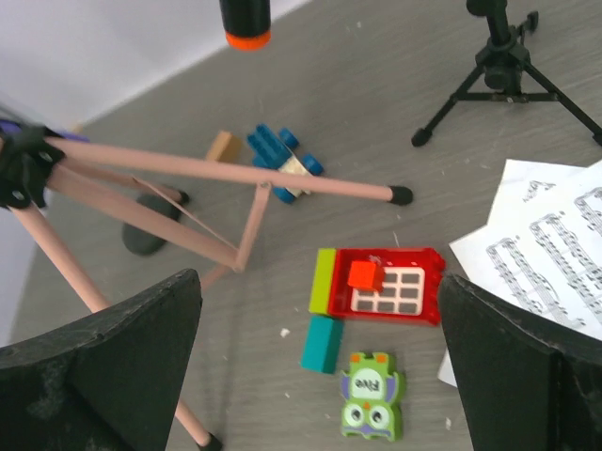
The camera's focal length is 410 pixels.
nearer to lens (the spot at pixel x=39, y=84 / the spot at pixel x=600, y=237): the spot at pixel x=600, y=237
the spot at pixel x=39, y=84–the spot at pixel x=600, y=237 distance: 97.5cm
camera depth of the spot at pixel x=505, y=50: 31.7cm
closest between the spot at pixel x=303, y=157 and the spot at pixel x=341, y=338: the spot at pixel x=341, y=338
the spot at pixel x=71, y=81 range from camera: 83.4cm
